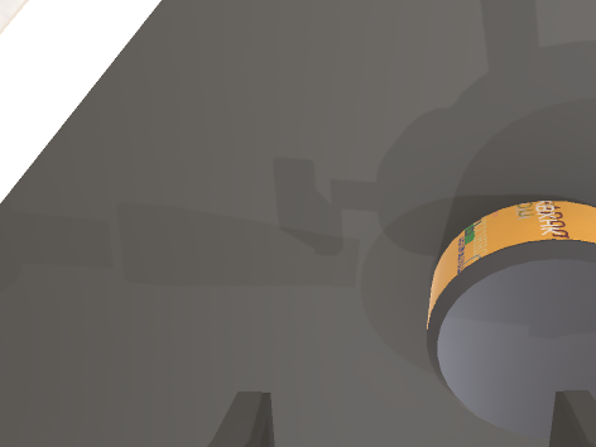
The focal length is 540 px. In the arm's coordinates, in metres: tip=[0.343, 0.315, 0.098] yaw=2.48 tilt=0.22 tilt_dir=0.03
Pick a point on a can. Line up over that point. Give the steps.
Can: at (554, 316)
Where the gripper would land: (434, 245)
Error right in the picture ~ 0.040 m
Error up in the picture ~ -0.001 m
Picture right, in the arm's axes = (cos(yaw), sin(yaw)) = (cos(2.48), sin(2.48)) = (-0.789, 0.614)
Picture up, in the arm's axes = (-sin(yaw), cos(yaw)) = (-0.614, -0.789)
Move = error right * picture right + error up * picture up = 0.040 * (-0.789, 0.614) + (-0.001) * (-0.614, -0.789) = (-0.031, 0.025) m
New position = tip + move = (0.343, 0.315) + (-0.031, 0.025) = (0.312, 0.340) m
Distance to move = sqrt((-0.031)**2 + 0.025**2) = 0.040 m
Already lined up (within 0.02 m)? 0.040 >= 0.02, so no
